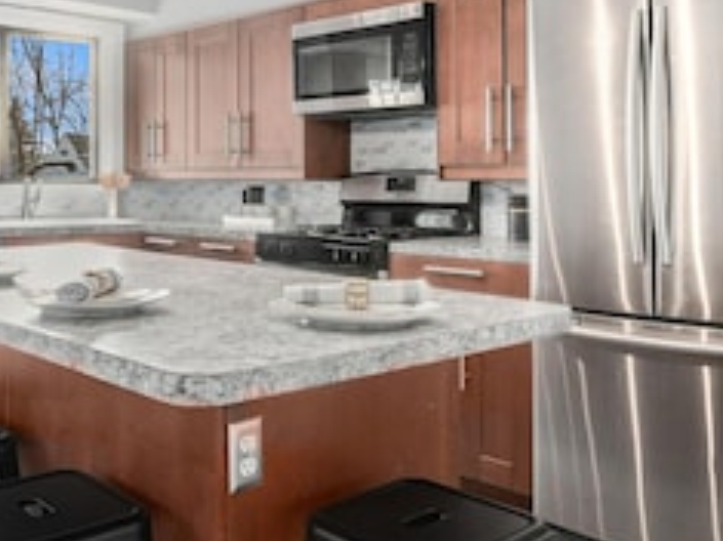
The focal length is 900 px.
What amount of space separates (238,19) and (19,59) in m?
1.42

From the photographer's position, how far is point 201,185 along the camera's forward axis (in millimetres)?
5518

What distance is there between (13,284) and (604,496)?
75.5 inches

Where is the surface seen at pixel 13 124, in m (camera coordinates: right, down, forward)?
(-2.11, -0.88, 5.18)

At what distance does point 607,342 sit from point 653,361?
0.49 ft

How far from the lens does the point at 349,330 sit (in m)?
1.52

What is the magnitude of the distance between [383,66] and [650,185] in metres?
1.60

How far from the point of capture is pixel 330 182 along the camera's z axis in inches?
188

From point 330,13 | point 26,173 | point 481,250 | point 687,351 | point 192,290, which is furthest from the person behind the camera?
point 26,173

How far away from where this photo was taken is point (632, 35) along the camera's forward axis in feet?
9.14

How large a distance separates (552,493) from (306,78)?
7.59 ft

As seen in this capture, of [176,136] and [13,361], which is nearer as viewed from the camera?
[13,361]

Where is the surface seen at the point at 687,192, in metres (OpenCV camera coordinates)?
(0.93, -0.24, 2.73)

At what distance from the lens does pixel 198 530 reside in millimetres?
1584

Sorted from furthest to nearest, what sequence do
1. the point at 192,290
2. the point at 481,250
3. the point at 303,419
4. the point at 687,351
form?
the point at 481,250 > the point at 687,351 > the point at 192,290 > the point at 303,419

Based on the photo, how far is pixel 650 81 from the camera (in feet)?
9.09

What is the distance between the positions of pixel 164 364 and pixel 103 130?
187 inches

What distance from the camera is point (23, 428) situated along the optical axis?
2081mm

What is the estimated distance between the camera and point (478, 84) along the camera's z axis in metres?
3.74

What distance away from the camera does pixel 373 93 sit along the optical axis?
4070 millimetres

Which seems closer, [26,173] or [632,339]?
[632,339]

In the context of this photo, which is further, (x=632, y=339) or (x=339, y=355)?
(x=632, y=339)

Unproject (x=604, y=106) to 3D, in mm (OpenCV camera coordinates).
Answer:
(744, -524, 2877)
